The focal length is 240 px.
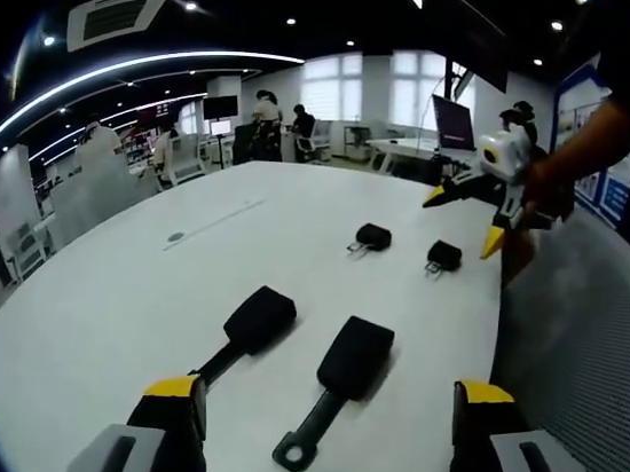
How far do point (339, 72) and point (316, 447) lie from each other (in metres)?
4.714

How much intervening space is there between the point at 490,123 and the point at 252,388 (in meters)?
3.668

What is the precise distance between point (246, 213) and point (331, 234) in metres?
0.233

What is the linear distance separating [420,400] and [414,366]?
39 millimetres

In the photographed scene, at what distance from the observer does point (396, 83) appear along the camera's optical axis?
10.262 feet

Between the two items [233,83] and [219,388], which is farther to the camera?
[233,83]

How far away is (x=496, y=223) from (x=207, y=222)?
0.570 metres

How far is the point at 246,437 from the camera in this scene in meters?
0.144

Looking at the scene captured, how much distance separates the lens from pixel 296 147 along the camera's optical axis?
136.44 inches

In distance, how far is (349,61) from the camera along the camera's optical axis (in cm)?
343.9

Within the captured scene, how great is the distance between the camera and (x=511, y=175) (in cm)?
24.3

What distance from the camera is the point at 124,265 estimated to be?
401 mm

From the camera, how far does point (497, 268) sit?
1.064 feet

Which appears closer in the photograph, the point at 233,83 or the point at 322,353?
the point at 322,353

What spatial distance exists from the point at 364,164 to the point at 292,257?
3528 millimetres

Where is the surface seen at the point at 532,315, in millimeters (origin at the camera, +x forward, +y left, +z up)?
(191, -260, -86)

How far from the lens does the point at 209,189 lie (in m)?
0.818

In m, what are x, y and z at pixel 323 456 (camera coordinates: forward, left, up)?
(0.129, -0.004, -0.168)

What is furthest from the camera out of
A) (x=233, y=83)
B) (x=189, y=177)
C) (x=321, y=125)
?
(x=233, y=83)

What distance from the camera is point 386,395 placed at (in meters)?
0.174

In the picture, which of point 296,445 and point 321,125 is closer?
point 296,445

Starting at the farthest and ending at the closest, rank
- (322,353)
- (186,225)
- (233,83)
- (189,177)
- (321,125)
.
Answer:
1. (233,83)
2. (321,125)
3. (189,177)
4. (186,225)
5. (322,353)

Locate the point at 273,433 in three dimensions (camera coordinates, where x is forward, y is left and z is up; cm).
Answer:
(14.8, 3.7, -16.0)
